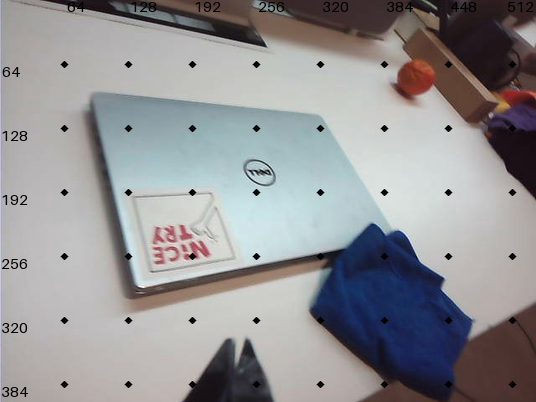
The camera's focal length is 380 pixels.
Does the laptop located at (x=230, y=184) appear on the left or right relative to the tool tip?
left

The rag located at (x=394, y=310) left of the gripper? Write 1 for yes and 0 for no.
0

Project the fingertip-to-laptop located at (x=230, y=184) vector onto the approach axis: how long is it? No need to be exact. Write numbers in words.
thirty centimetres

